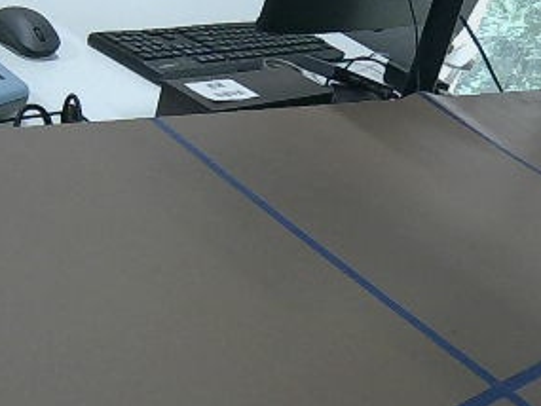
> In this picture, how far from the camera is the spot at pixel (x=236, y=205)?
69.4cm.
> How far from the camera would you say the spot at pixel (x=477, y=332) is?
62.0cm.
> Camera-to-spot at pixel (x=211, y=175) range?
73.0cm.
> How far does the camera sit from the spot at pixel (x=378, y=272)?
66.0cm.
